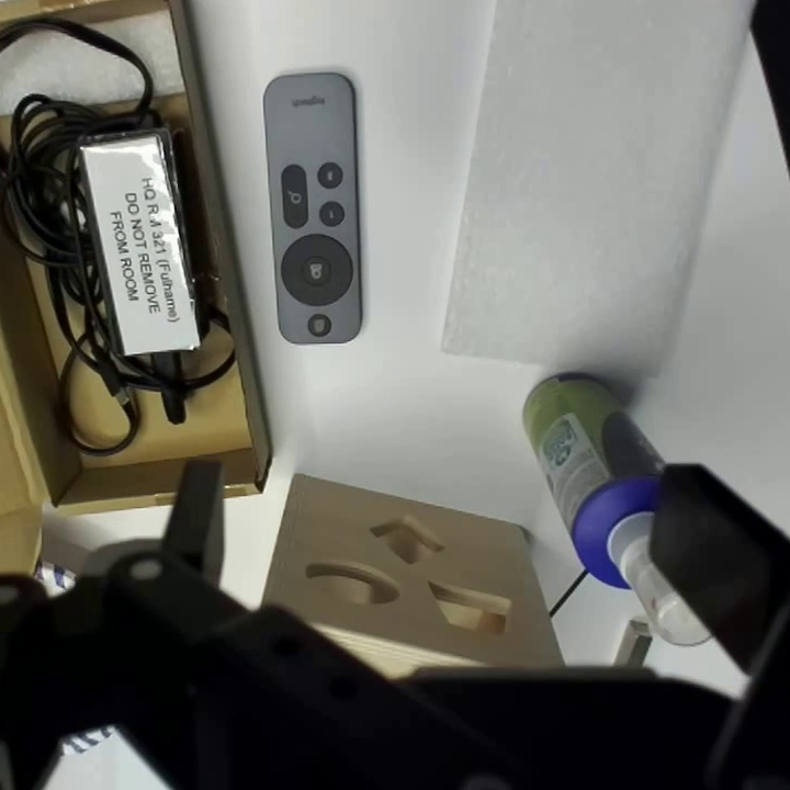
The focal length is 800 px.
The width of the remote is 4.5cm.
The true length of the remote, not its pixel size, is 13.8cm.
